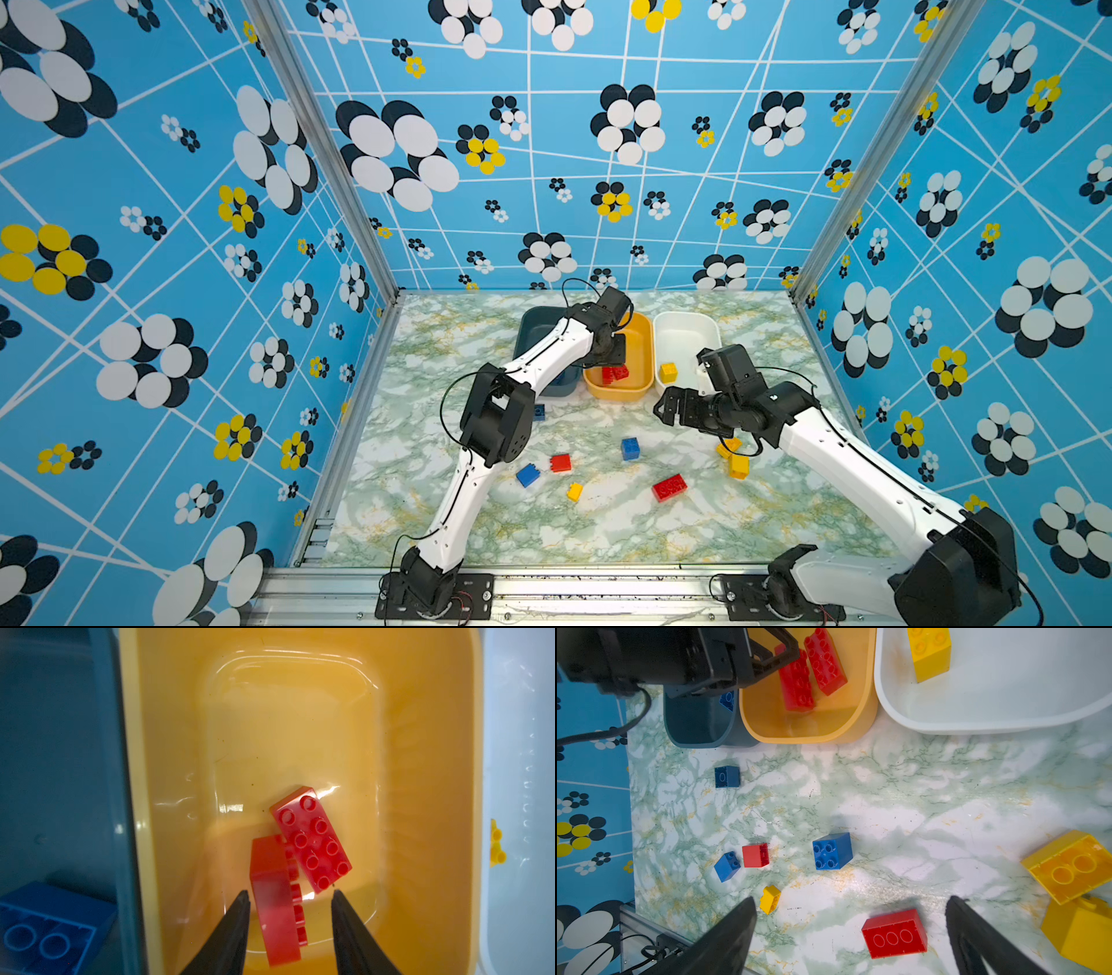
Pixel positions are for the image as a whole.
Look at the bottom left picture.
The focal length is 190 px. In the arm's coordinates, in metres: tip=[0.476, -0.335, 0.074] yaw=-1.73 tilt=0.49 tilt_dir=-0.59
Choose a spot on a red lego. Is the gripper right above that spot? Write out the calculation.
Red lego: pixel (273, 898)
Where the gripper would land: (287, 901)
Gap right in the picture: about -0.008 m
Gap up in the picture: about 0.003 m
Picture right, in the arm's axes = (cos(yaw), sin(yaw)) = (cos(-1.73), sin(-1.73)) = (-0.159, -0.987)
Picture up, in the arm's axes = (-sin(yaw), cos(yaw)) = (0.987, -0.159)
Move = gap right * picture right + gap up * picture up = -0.008 * (-0.159, -0.987) + 0.003 * (0.987, -0.159) = (0.004, 0.007) m
New position = tip + move = (0.476, -0.335) + (0.004, 0.007) = (0.480, -0.328) m
Distance to move = sqrt(0.004^2 + 0.007^2) = 0.008 m
Lined up (within 0.02 m)? 0.008 < 0.02, so yes
